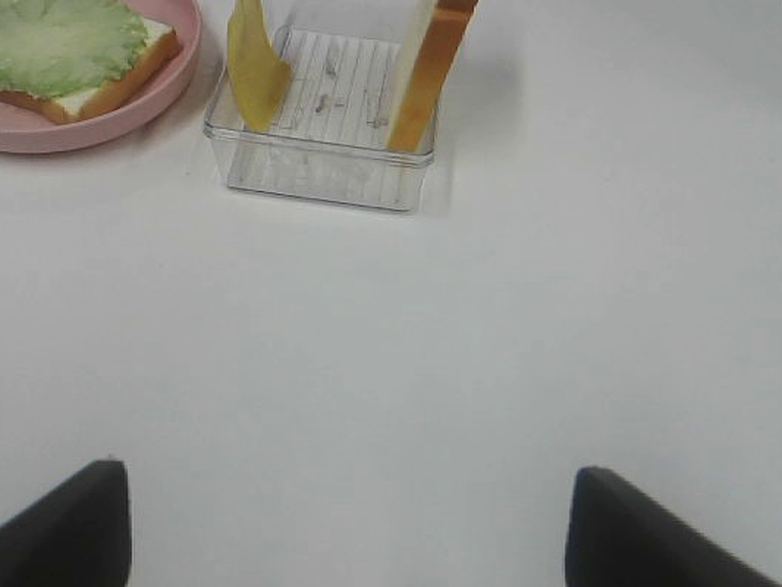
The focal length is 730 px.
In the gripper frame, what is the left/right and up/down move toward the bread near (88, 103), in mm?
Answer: left: 156, then up: 39
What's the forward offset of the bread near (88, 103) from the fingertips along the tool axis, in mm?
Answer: 375
